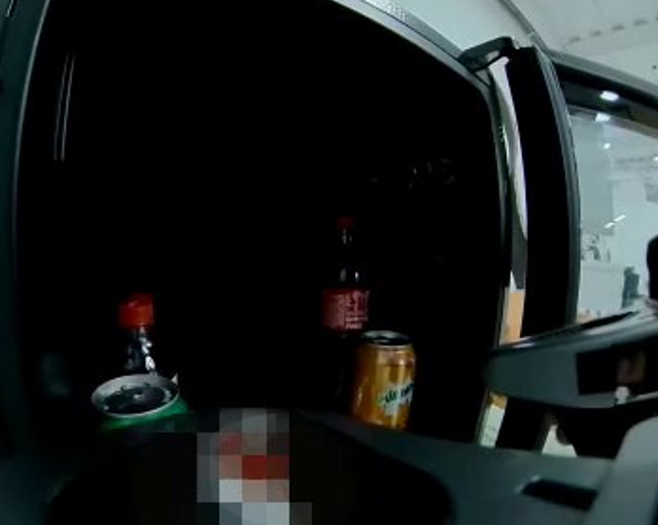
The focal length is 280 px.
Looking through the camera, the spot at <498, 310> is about 25 cm away.
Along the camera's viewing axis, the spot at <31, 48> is 5 cm out.
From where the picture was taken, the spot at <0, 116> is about 4 cm away.
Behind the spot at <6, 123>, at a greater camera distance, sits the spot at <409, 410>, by 23 cm.
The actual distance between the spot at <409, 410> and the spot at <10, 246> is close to 32 cm.
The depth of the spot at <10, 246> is 5 cm.
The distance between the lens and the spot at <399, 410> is 26 cm.
